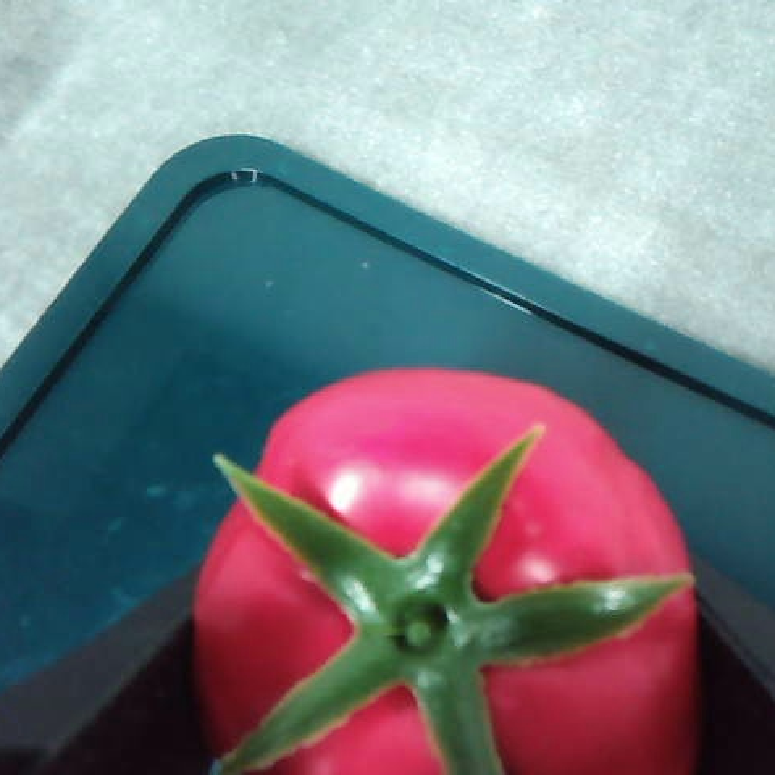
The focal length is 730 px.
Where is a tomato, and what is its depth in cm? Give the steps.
Position in the image: (383, 451)
Edges: (202, 572), (685, 572)
Size in pixels = 685 - 202 = 483 px
True size ≈ 5.2 cm
Distance = focal length * true size / size in pixels = 730 * 5.2 / 483 = 7.9 cm
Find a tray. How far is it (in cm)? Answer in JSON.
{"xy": [257, 278], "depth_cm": 19.3}
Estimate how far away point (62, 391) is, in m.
0.184
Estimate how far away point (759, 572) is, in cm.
16.3
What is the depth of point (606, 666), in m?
0.069
